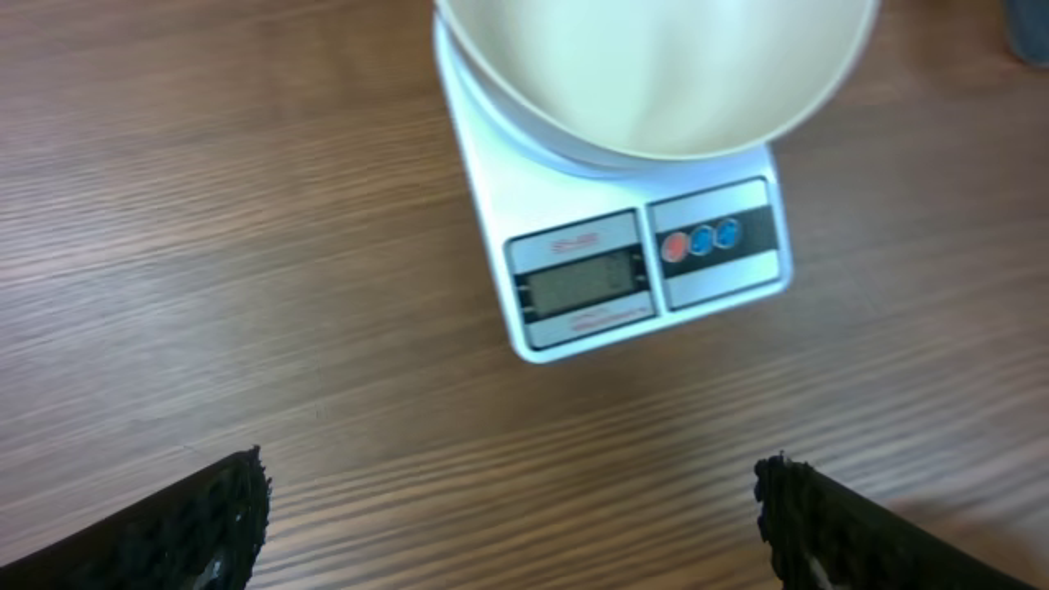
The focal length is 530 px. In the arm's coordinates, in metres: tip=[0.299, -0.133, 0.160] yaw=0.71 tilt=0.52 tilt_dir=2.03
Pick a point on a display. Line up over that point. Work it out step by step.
Display: at (592, 281)
Where the gripper would land: (474, 379)
Error right in the image ≈ 0.055 m
Error up in the image ≈ 0.049 m
Image right, in the arm's axes = (cos(yaw), sin(yaw)) = (cos(0.71), sin(0.71)) = (0.758, 0.652)
Image up, in the arm's axes = (-sin(yaw), cos(yaw)) = (-0.652, 0.758)
Move = error right · image right + error up · image up = 0.055 · (0.758, 0.652) + 0.049 · (-0.652, 0.758) = (0.010, 0.073) m
Target = tip + move = (0.299, -0.133) + (0.010, 0.073) = (0.309, -0.060) m
Length of the move = √(0.010² + 0.073²) = 0.074 m
Lined up before the move (within 0.02 m)? 0.074 ≥ 0.02, so no
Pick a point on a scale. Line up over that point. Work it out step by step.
Scale: at (631, 251)
Where the gripper would land: (474, 379)
Error right in the image ≈ 0.074 m
Error up in the image ≈ 0.063 m
Image right, in the arm's axes = (cos(yaw), sin(yaw)) = (cos(0.71), sin(0.71)) = (0.758, 0.652)
Image up, in the arm's axes = (-sin(yaw), cos(yaw)) = (-0.652, 0.758)
Move = error right · image right + error up · image up = 0.074 · (0.758, 0.652) + 0.063 · (-0.652, 0.758) = (0.015, 0.096) m
Target = tip + move = (0.299, -0.133) + (0.015, 0.096) = (0.314, -0.037) m
Length of the move = √(0.015² + 0.096²) = 0.097 m
Lined up before the move (within 0.02 m)? 0.097 ≥ 0.02, so no
